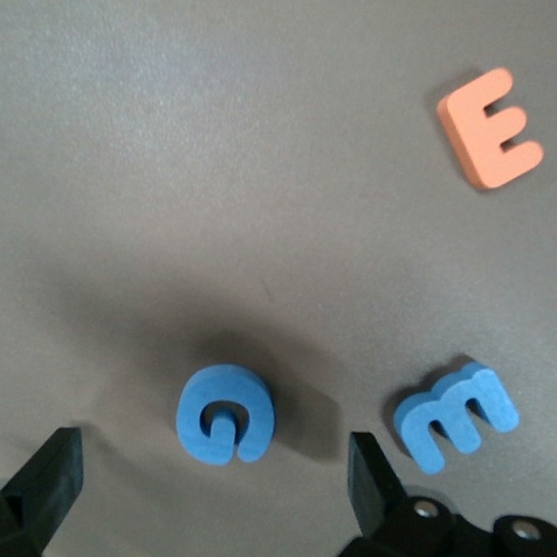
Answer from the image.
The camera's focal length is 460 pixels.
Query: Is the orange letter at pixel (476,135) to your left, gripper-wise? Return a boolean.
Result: false
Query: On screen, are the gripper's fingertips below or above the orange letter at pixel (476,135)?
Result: below
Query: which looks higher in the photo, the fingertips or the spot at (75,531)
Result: the fingertips
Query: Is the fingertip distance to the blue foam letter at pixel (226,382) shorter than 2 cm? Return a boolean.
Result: false
